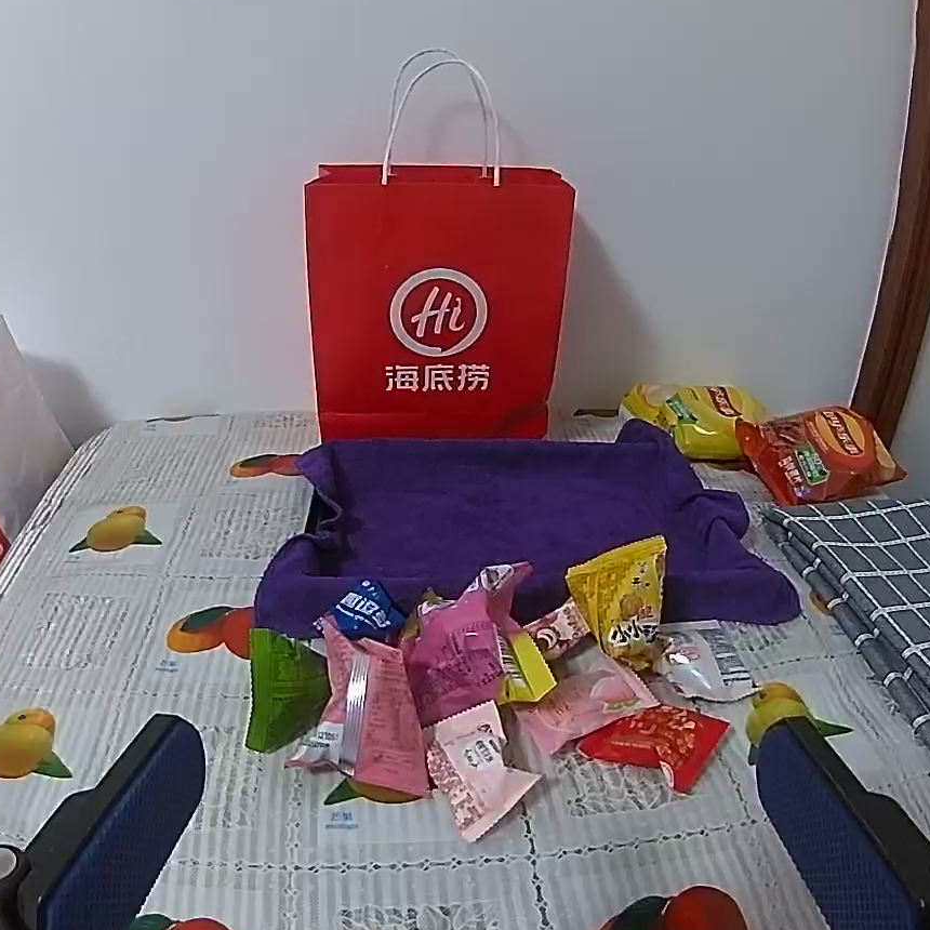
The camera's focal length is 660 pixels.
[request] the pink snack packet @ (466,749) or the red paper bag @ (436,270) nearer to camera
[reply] The pink snack packet
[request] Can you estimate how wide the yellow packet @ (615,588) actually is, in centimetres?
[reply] 5.6 centimetres
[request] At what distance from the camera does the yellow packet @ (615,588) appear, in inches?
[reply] 15.5 inches
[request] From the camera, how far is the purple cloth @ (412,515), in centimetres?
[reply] 55.5 centimetres
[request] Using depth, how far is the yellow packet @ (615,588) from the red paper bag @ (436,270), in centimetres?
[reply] 31.0 centimetres
